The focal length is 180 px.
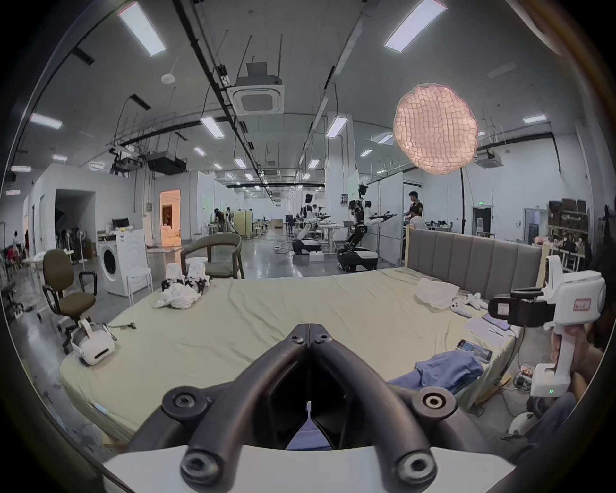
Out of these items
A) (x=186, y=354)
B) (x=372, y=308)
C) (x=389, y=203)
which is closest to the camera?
(x=186, y=354)

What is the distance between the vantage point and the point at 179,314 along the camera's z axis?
694 mm

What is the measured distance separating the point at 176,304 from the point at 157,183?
786.6 cm

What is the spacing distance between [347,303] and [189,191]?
753.9 centimetres

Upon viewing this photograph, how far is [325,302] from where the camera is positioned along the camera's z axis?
90.6 centimetres

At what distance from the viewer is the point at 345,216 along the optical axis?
6.46 meters

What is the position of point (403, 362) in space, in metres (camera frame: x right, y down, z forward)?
(0.295, 0.361, 0.440)

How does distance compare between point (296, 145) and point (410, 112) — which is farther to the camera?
point (296, 145)

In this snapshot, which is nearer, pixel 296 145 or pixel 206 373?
pixel 206 373

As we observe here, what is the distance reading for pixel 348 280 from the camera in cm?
124.8

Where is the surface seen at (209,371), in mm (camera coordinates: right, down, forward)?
(-289, 365, 400)

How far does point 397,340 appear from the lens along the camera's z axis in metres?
0.56

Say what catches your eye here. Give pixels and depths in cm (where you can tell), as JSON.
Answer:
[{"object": "white headset", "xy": [91, 346]}, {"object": "blue short-sleeved shirt", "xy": [446, 368], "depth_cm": 34.9}]

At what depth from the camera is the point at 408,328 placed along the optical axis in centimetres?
61.8

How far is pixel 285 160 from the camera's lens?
27.539ft

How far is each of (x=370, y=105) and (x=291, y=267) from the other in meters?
6.16

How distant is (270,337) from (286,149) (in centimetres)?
908.7

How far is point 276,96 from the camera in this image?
2.62 meters
